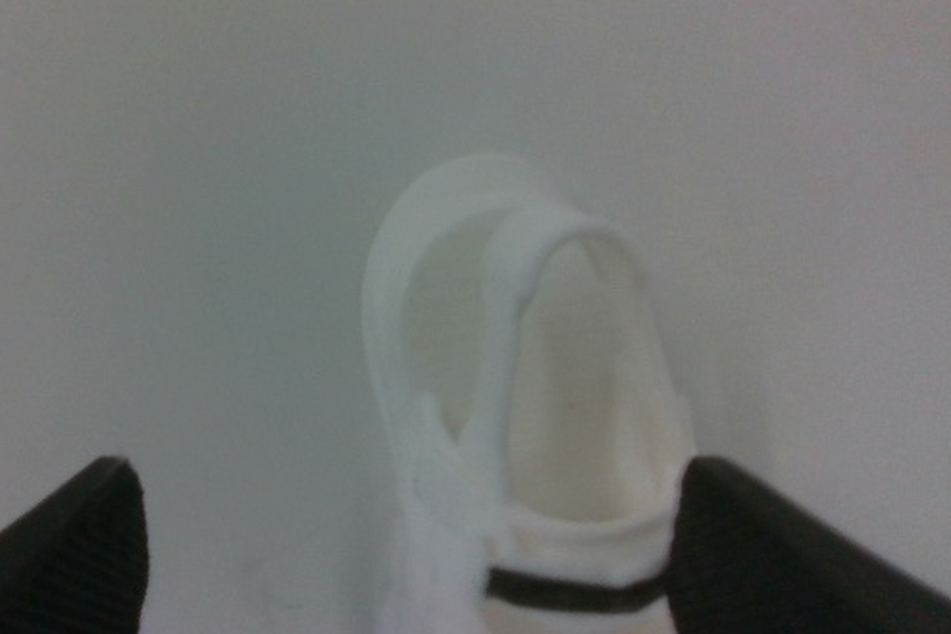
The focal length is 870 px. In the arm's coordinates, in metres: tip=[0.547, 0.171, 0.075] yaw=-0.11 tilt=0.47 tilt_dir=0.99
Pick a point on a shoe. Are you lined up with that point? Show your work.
Shoe: pixel (528, 382)
Where the gripper would land: (332, 458)
Error right in the image ≈ 0.041 m
Error up in the image ≈ 0.016 m
Image right, in the arm's axes = (cos(yaw), sin(yaw)) = (cos(-0.11), sin(-0.11)) = (0.994, -0.110)
Image up, in the arm's axes = (-sin(yaw), cos(yaw)) = (0.110, 0.994)
Move = error right × image right + error up × image up = 0.041 × (0.994, -0.110) + 0.016 × (0.110, 0.994) = (0.043, 0.011) m
Goal = tip + move = (0.547, 0.171) + (0.043, 0.011) = (0.590, 0.182) m
Distance to move = √(0.043² + 0.011²) = 0.044 m
Lined up (within 0.02 m)? 0.044 ≥ 0.02, so no
